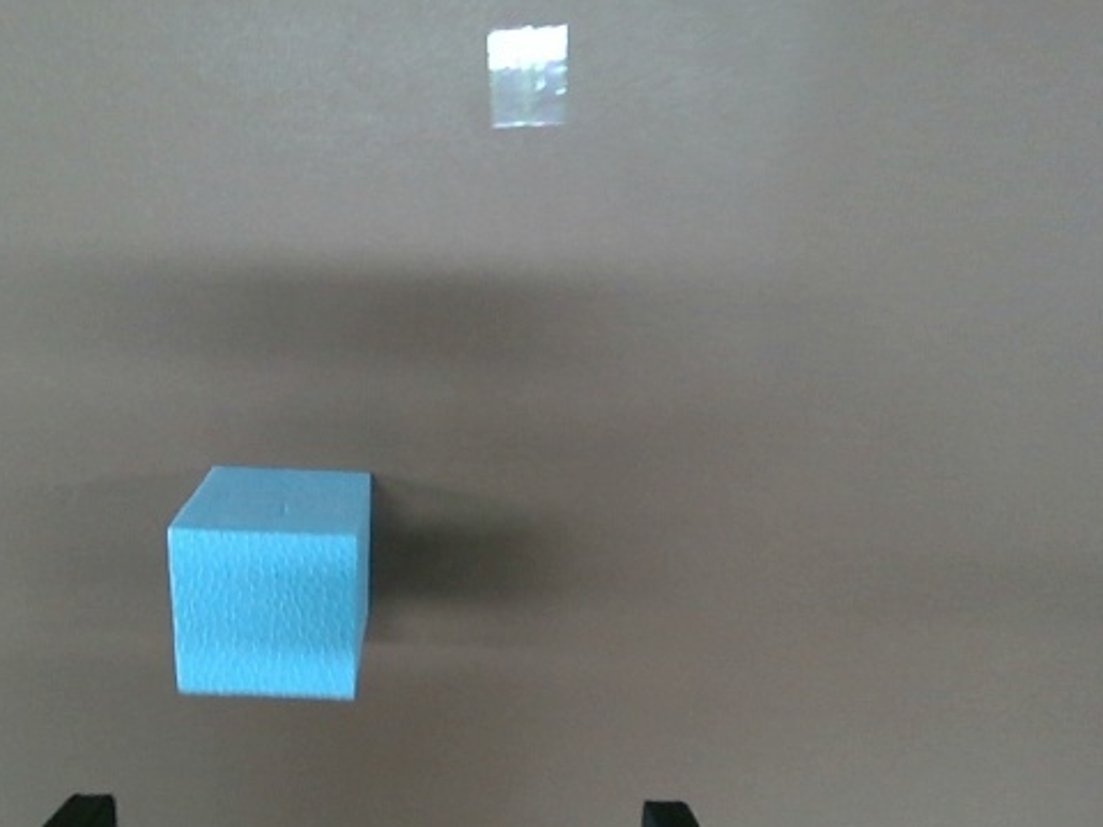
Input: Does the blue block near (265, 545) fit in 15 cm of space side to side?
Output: yes
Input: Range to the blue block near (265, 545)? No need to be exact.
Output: About 28 cm from the camera.
